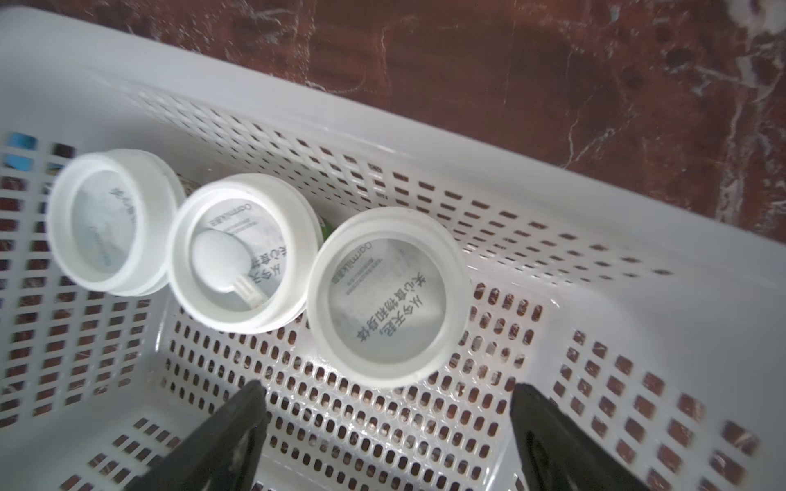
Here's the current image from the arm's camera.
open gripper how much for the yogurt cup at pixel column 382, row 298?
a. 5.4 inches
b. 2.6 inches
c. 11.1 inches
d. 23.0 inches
b
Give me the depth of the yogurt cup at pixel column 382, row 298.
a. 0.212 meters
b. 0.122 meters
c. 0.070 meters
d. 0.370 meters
b
